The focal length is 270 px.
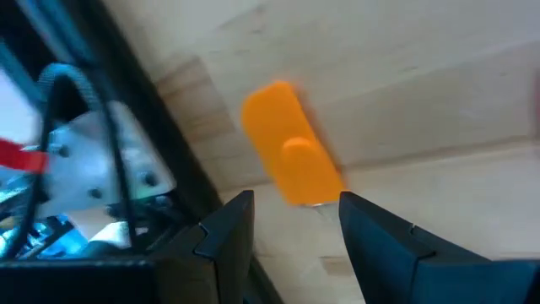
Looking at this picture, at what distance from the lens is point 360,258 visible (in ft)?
0.282

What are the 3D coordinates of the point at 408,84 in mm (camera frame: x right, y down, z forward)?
(48, -25, 96)

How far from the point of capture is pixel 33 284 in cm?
3.6

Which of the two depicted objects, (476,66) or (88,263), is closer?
(88,263)

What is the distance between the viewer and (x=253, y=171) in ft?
0.470

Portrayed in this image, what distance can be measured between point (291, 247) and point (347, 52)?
0.373ft

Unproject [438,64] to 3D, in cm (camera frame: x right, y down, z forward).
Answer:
(5.5, -3.0, 9.0)

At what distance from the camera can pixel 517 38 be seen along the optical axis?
0.080m

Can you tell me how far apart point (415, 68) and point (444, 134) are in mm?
28

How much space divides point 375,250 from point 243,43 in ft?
0.291

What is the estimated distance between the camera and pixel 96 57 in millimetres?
118

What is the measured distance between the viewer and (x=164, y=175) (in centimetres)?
13.3

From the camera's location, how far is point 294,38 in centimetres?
10.2

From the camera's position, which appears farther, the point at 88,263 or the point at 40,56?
the point at 40,56

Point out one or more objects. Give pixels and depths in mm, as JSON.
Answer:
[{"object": "small orange utensil", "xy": [290, 165], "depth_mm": 125}]

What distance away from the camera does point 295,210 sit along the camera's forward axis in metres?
0.147

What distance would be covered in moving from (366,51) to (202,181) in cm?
10.6

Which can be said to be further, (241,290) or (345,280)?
(345,280)
